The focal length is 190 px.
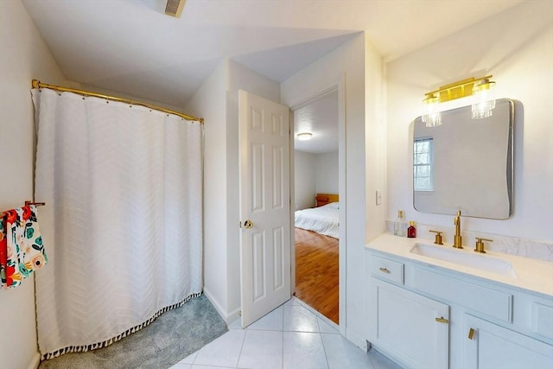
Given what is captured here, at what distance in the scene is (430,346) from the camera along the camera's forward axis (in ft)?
3.67

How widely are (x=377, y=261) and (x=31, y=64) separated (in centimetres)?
276

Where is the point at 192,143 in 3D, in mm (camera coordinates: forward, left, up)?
(2057, 912, 449)

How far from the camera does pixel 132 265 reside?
1.64 metres

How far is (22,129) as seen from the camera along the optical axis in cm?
118

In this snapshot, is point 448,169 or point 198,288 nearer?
point 448,169

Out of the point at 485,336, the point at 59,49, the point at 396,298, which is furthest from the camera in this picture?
the point at 59,49

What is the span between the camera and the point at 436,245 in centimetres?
135

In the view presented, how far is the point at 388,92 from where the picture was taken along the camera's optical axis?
166 cm

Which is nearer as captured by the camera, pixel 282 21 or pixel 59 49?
pixel 282 21

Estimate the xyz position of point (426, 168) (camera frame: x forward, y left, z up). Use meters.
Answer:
(1.50, -1.18, 0.13)

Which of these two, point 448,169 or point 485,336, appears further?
point 448,169

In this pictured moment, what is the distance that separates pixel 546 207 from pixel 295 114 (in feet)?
8.64

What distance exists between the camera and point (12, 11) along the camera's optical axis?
1.08 m

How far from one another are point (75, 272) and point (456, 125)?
3.00 meters

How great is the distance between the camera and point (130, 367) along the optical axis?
131 cm

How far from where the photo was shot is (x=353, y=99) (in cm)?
147

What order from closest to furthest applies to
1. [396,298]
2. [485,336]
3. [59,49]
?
[485,336] → [396,298] → [59,49]

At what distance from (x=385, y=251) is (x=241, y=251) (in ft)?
3.56

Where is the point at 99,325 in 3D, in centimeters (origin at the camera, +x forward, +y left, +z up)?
(148, 138, -110)

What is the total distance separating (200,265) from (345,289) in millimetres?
1507

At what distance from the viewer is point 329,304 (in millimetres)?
1963

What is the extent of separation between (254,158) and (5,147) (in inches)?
56.8
